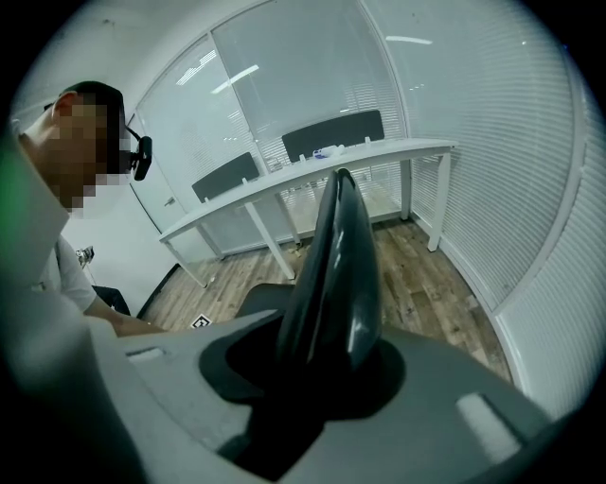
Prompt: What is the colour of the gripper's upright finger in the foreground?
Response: Black

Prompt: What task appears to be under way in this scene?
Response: A person wearing a head-mounted device appears to be handling or demonstrating the gripper equipment in an office.

Prompt: depth from camera for the long white desk at pixel (312, 175)
Response: 2.1ft.

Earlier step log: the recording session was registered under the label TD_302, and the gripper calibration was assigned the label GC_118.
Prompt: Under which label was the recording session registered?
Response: TD_302

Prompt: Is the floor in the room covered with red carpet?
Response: No, the floor has a wood-plank appearance.

Prompt: For this image, determine the depth of the surface at (217, 259).
Response: 6.2ft.

Prompt: Estimate depth: the surface at (179, 210).
Response: 4.8ft.

